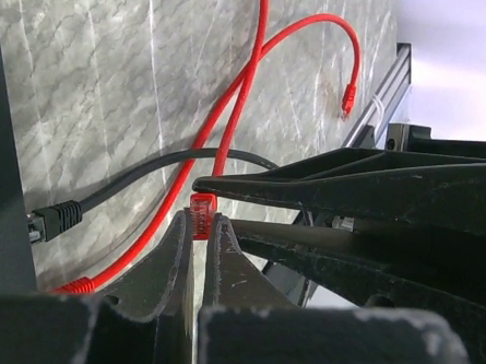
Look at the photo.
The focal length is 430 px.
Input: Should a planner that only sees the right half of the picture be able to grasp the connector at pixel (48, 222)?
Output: no
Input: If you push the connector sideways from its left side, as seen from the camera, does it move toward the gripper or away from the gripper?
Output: toward the gripper
